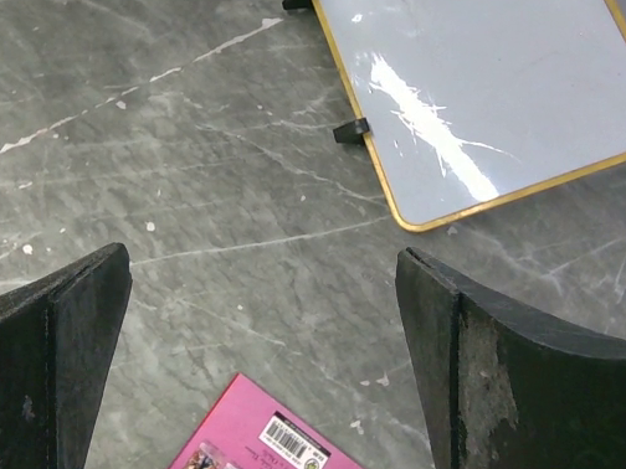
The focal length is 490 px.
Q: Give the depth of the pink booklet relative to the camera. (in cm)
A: 35.9
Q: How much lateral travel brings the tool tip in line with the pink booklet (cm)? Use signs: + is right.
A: -1.9
